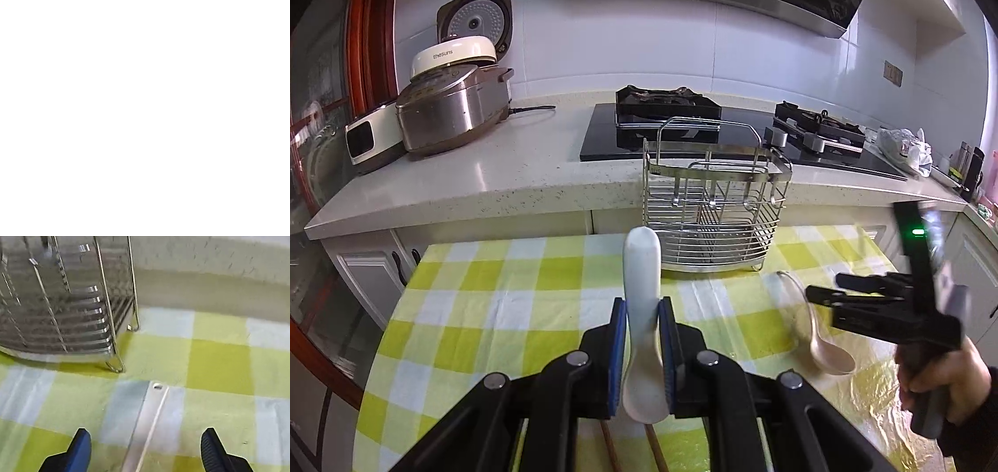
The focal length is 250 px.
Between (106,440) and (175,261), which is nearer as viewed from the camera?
(106,440)

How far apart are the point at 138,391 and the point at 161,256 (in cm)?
11.6

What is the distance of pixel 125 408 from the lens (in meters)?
0.188

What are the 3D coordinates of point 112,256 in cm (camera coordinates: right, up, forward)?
(-2.6, 7.9, 19.1)

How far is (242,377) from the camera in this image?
20.0cm

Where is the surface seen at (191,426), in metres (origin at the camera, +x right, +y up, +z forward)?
(0.034, -0.052, 0.174)

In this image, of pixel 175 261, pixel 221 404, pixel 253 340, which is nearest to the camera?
pixel 221 404

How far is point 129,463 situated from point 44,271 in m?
0.144

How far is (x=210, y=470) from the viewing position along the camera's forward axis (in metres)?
0.100

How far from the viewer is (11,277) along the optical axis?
6.22 inches

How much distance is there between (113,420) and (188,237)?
6.15 inches

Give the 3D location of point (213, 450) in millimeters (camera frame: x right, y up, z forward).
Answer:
(30, -41, 100)

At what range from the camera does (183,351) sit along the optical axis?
0.740 ft

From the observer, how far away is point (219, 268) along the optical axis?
20.0cm

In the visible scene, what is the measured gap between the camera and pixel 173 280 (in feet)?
0.766

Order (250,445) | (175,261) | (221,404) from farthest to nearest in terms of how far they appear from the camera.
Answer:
(175,261) > (221,404) > (250,445)

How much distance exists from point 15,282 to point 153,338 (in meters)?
0.135

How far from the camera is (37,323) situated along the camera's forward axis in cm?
18.7

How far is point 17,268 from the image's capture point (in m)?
0.152

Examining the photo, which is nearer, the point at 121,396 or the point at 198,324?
the point at 121,396

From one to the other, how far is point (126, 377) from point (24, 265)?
0.121 meters

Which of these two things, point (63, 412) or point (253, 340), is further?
point (253, 340)

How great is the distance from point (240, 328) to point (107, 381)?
0.466 ft
